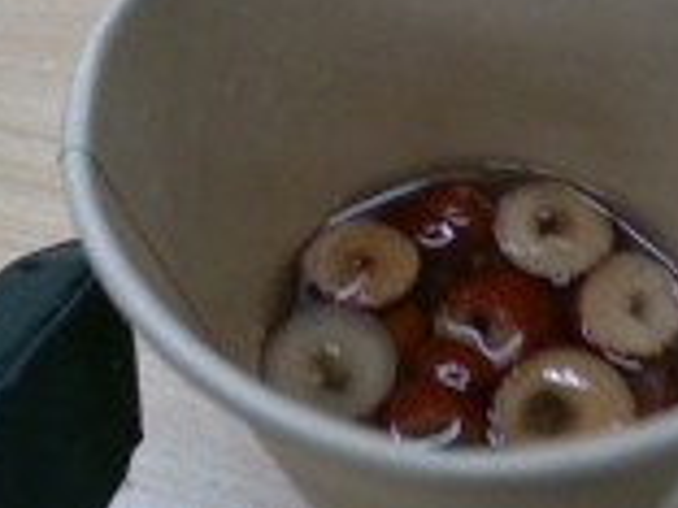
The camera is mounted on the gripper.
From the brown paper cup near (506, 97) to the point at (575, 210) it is 1.8 cm.
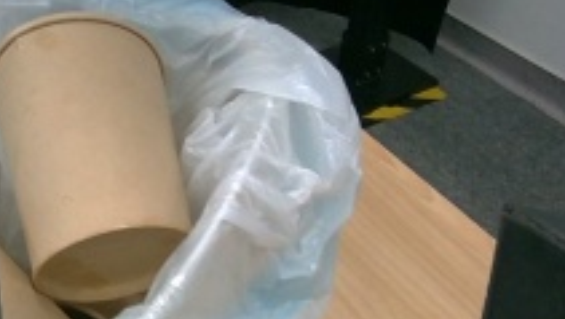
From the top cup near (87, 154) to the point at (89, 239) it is 2.7 cm.
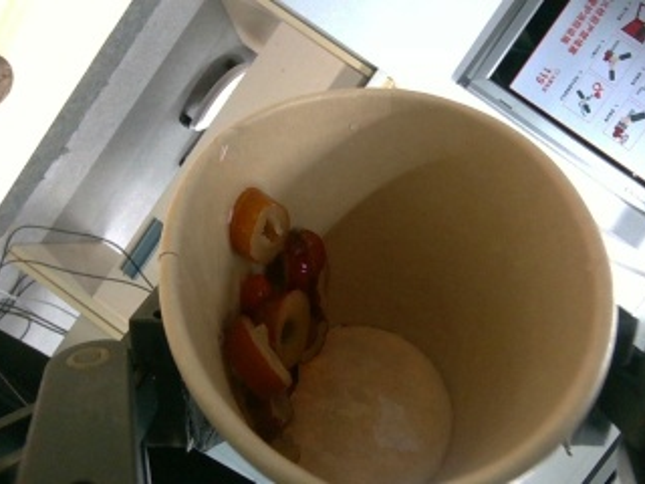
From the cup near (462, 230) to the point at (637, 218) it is 161.8 cm.
